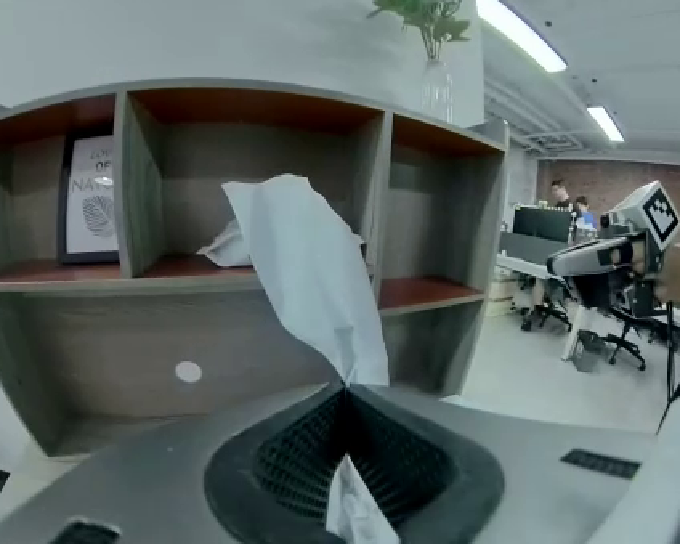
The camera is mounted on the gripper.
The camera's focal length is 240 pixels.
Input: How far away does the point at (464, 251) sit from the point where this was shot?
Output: 0.476 meters
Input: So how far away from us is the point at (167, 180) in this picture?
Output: 0.311 meters
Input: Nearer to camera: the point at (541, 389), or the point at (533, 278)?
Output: the point at (541, 389)
